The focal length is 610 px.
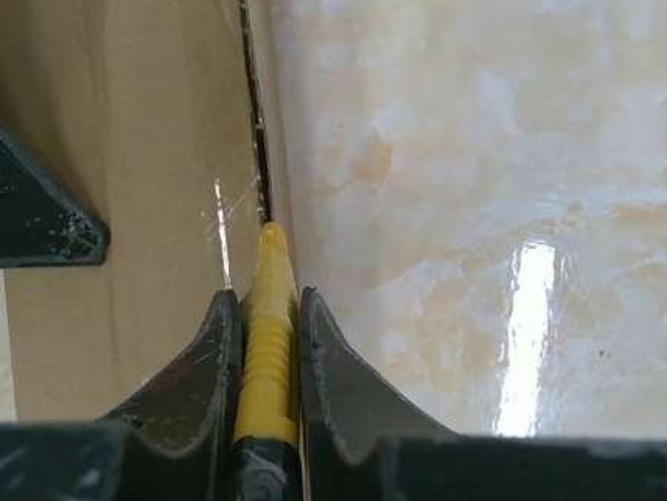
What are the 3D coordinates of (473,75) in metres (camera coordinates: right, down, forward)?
(0.054, -0.068, 0.236)

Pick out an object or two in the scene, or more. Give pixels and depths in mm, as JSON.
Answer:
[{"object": "yellow knife", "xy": [263, 344], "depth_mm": 117}]

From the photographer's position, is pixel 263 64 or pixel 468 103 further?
pixel 468 103

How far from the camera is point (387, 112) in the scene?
0.782 ft

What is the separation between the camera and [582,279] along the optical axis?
23.7cm

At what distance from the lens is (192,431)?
73mm

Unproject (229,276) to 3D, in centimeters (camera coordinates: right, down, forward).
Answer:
(-3.3, 0.8, 19.4)

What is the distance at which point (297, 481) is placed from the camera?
0.093 m

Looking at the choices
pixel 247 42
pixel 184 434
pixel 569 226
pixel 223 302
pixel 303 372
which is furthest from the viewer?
pixel 569 226

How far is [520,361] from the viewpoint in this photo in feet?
0.786

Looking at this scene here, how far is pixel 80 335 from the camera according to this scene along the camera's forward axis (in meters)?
0.199

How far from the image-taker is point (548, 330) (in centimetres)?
23.8

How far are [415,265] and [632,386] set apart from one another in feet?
0.302

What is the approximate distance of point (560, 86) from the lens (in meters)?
0.234

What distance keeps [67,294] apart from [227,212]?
6.2 centimetres

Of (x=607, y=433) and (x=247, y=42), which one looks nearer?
(x=247, y=42)

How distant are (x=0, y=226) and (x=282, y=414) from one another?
0.401 ft

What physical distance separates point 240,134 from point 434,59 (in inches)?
3.55
